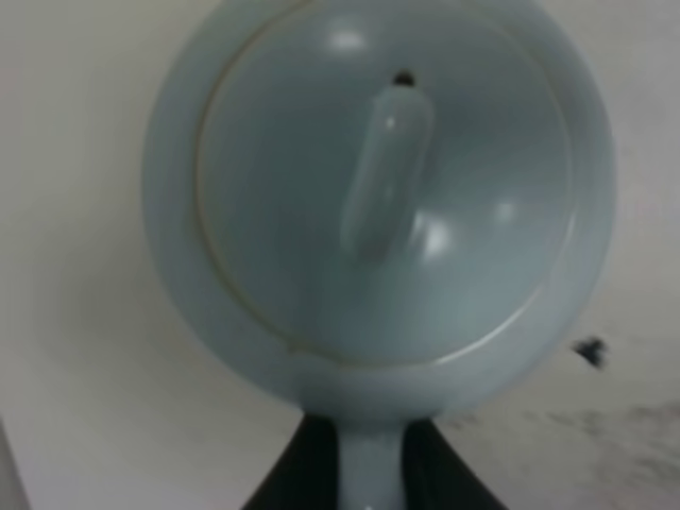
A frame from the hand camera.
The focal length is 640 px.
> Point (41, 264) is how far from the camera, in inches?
11.1
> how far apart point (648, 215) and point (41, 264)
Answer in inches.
9.4
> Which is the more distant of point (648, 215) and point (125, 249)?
point (125, 249)
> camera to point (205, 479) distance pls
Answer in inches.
10.6
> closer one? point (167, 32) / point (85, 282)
point (167, 32)
